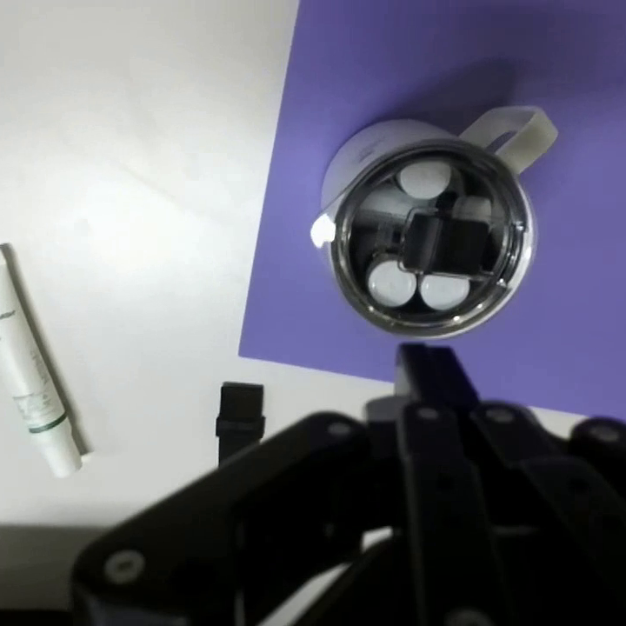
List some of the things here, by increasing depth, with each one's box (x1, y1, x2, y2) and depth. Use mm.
1. white mug: [311, 106, 557, 338]; 337 mm
2. black strap: [216, 383, 264, 463]; 402 mm

